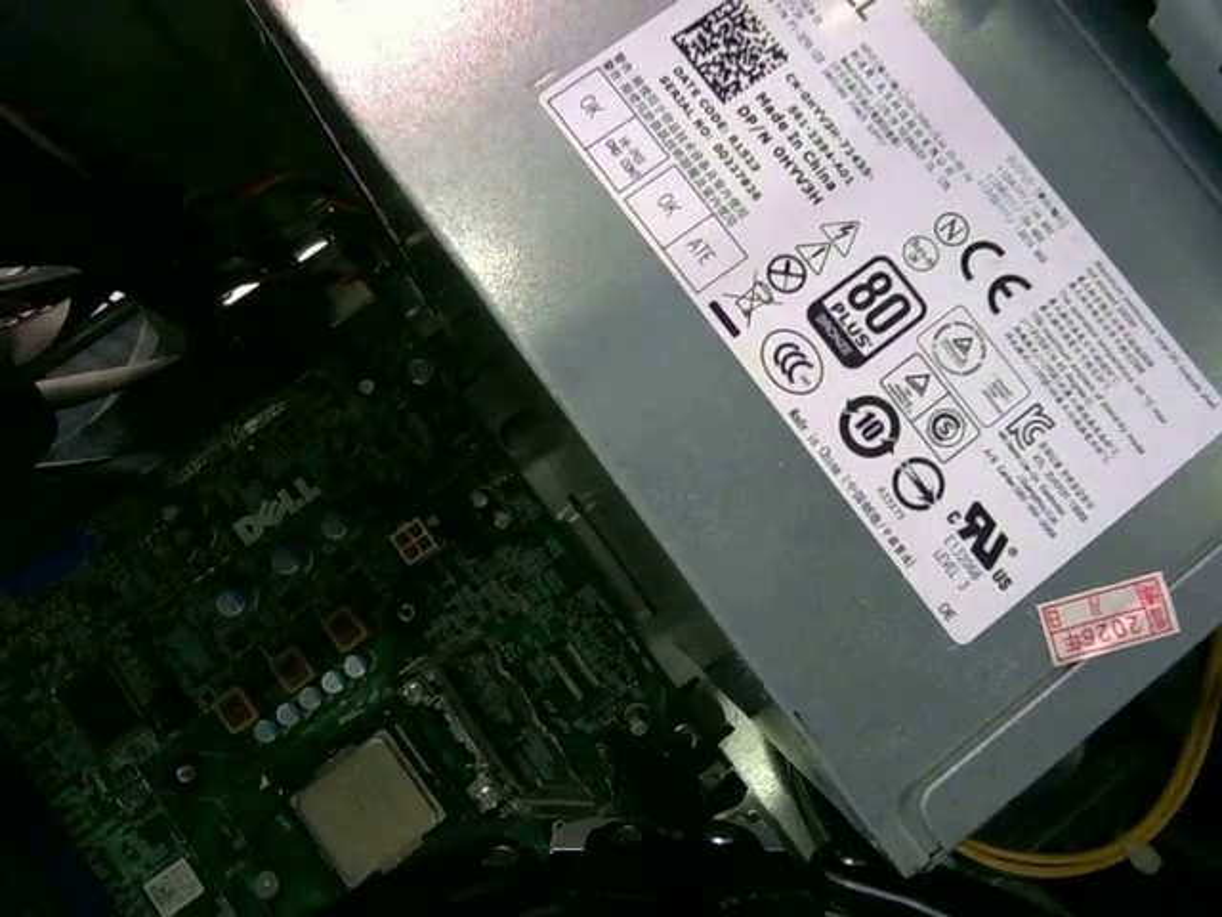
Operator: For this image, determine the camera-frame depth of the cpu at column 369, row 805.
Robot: 20.7 cm from the camera.
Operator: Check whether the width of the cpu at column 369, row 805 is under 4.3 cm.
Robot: Yes
